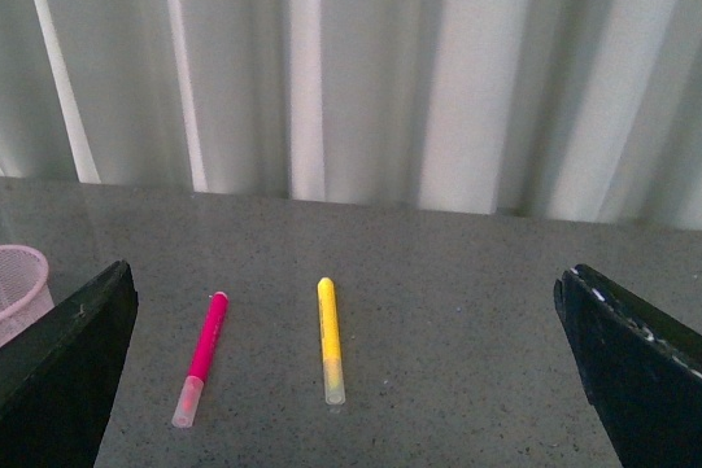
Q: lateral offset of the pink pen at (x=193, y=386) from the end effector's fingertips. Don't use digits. Left nine centimetres.
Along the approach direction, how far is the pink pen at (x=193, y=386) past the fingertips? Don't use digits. Nineteen centimetres.
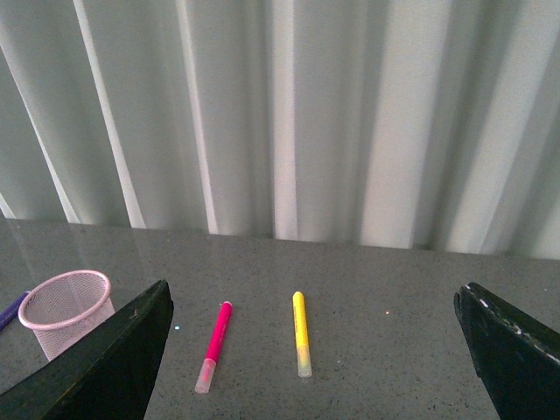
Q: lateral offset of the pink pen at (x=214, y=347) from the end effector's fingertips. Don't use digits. Left nine centimetres.
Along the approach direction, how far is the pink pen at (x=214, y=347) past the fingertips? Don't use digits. Twenty-one centimetres.
